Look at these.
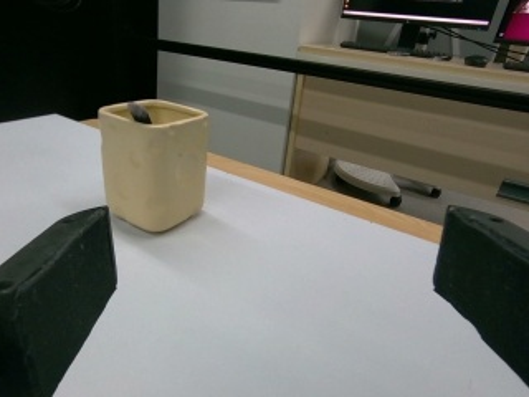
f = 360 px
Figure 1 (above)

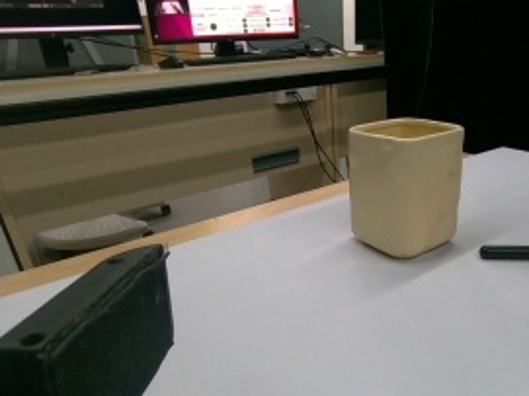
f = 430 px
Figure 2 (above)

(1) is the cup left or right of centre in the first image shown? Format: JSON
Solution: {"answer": "left"}
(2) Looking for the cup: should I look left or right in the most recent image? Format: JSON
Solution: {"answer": "right"}
